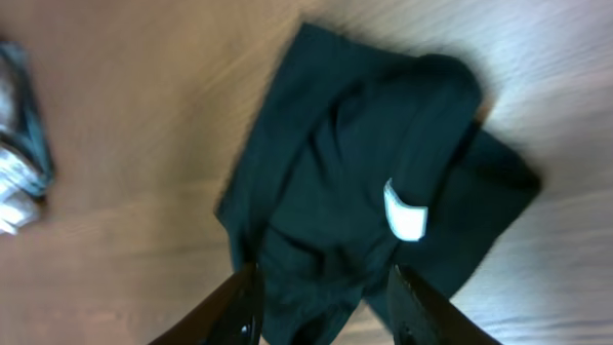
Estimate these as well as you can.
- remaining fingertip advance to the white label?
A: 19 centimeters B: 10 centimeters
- B
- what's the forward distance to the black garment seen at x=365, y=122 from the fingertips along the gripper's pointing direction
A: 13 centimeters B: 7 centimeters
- A
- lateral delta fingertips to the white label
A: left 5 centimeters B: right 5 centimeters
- B
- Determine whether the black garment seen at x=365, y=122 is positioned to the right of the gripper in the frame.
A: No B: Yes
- B
